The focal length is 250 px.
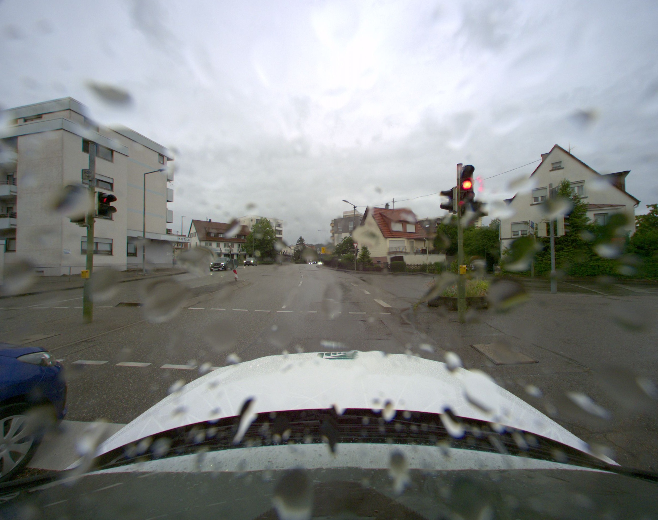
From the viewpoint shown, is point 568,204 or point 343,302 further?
point 568,204

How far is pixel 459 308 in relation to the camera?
5506mm

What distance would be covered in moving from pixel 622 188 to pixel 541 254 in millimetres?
6966

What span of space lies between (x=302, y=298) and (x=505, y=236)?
74.4ft

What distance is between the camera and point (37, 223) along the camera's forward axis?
20531 mm

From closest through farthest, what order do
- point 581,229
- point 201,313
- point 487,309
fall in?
point 487,309
point 201,313
point 581,229

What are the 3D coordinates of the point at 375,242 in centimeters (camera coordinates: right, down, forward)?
(598, -222, 3477)

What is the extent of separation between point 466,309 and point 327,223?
5664 centimetres

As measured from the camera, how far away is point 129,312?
6.86 meters

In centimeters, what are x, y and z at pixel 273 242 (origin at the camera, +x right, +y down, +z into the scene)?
(-1800, -472, 7363)

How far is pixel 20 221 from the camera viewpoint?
2095 centimetres

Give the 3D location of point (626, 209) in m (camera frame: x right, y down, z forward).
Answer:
(21.81, -3.61, 18.36)

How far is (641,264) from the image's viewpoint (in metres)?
15.9

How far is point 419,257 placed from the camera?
30.9 metres

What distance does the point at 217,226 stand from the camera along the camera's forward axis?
76.6m

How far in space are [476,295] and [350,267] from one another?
2650cm

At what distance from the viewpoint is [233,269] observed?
47.6ft

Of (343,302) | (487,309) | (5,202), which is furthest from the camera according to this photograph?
(5,202)

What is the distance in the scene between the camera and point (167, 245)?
104 feet

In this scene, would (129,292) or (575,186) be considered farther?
(575,186)

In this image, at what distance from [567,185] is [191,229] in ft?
267

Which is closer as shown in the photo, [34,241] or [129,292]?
[129,292]

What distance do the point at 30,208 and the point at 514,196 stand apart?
4222 centimetres
